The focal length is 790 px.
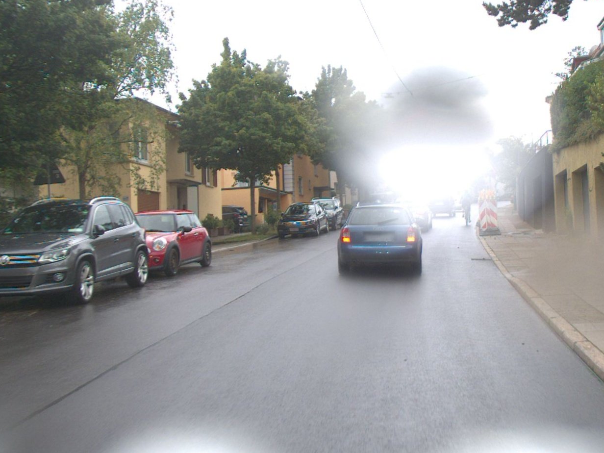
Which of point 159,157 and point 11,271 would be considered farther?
point 159,157

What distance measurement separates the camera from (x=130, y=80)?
29562 mm

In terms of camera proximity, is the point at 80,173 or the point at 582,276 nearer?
the point at 582,276

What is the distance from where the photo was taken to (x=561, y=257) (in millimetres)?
17335

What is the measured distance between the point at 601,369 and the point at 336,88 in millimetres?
50933

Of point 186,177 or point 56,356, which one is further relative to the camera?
point 186,177

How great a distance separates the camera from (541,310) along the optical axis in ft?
34.1

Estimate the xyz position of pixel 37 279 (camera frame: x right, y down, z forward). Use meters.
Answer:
(-3.97, 0.76, 12.23)

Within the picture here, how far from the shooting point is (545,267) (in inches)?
613

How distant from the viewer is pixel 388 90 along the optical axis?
4285 centimetres

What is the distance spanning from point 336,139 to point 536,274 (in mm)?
42328

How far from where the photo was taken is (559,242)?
22.0m

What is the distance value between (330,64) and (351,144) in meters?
6.64

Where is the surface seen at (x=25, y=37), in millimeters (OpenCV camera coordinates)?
(-4836, -3147, 14056)

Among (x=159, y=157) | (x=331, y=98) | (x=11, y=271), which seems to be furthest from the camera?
(x=331, y=98)

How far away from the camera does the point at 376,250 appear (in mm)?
15030

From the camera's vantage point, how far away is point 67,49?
47.5ft

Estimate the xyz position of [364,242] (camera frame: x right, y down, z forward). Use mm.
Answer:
(1193, 299, 15077)

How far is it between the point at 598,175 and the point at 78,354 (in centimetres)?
1698

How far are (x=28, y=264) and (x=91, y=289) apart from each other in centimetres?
114

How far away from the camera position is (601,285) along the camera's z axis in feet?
37.6

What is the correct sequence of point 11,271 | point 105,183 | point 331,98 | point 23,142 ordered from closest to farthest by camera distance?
point 11,271, point 23,142, point 105,183, point 331,98

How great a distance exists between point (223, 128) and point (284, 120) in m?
3.13
